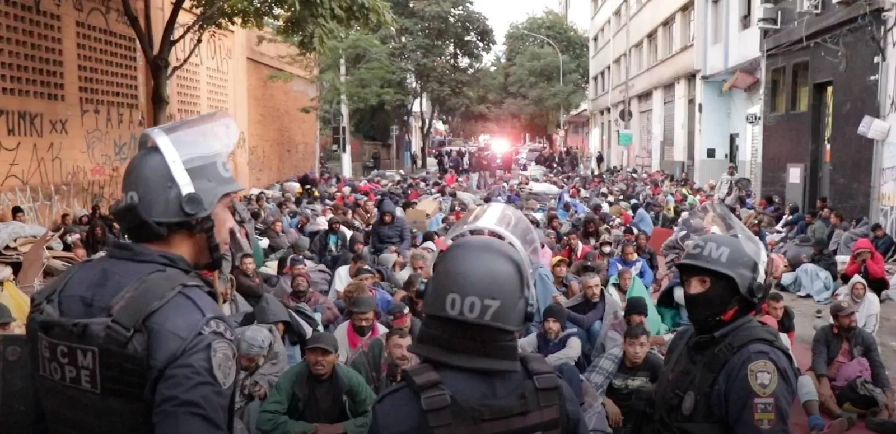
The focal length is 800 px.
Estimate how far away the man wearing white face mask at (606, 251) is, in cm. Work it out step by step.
Edge pixels: (602, 235), (610, 260)
Real span ~ 31.0 cm
Span in pixels = sqrt((610 - 602)**2 + (260 - 235)**2) = 26 px
Depth = focal length * real span / span in pixels = 800 * 31.0 / 26 = 953.8 cm
